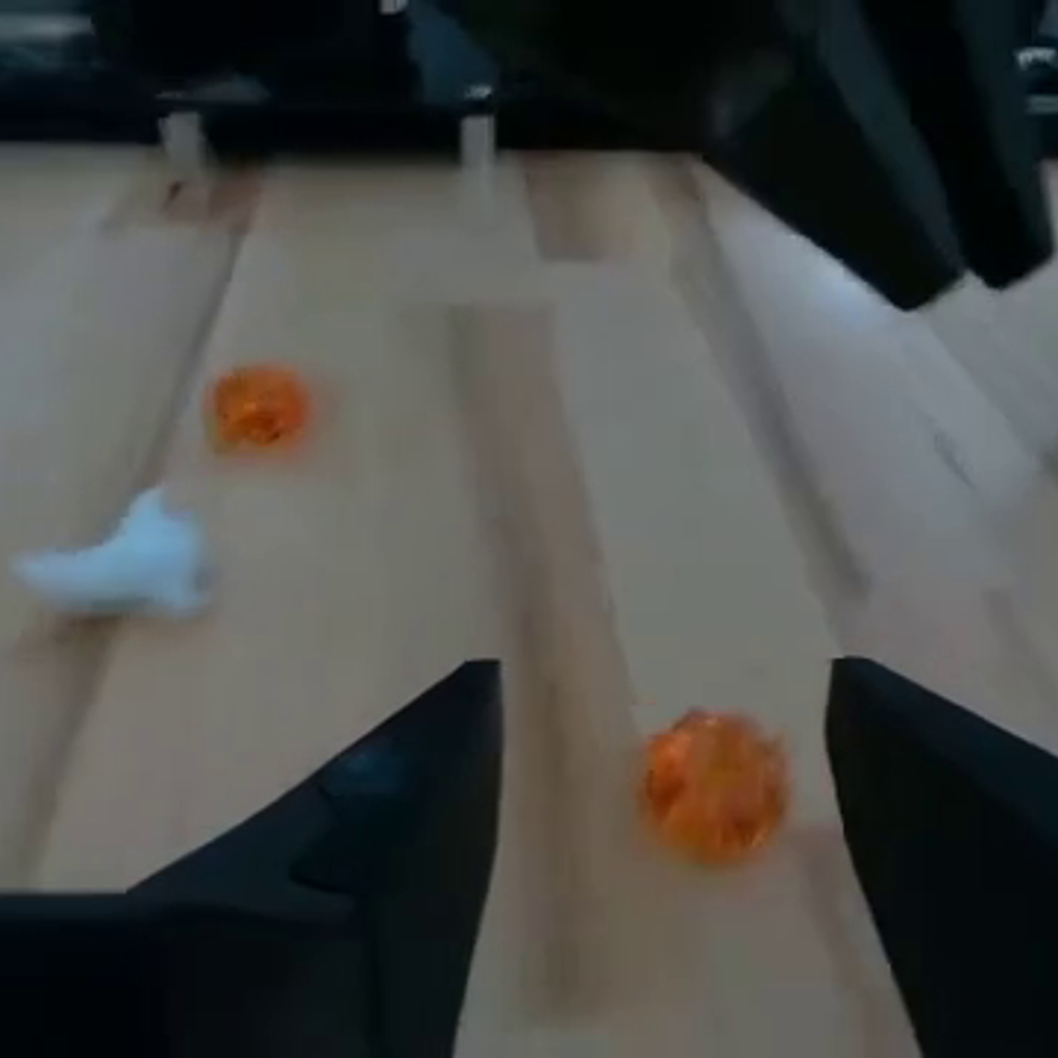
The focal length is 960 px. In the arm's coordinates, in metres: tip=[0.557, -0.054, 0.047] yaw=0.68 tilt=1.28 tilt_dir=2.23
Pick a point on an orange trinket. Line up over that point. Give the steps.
Orange trinket: pixel (712, 783)
Going straight down, the gripper lands at: (622, 927)
Error right in the picture: about 0.014 m
Error up in the picture: about 0.019 m
Picture right, in the arm's axes = (cos(yaw), sin(yaw)) = (cos(0.68), sin(0.68)) = (0.778, 0.629)
Picture up, in the arm's axes = (-sin(yaw), cos(yaw)) = (-0.629, 0.778)
Move = error right * picture right + error up * picture up = 0.014 * (0.778, 0.629) + 0.019 * (-0.629, 0.778) = (-0.001, 0.024) m
New position = tip + move = (0.557, -0.054) + (-0.001, 0.024) = (0.556, -0.030) m
Length of the move = sqrt((-0.001)^2 + 0.024^2) = 0.024 m
Lined up to begin with (within 0.02 m)? 0.024 >= 0.02, so no
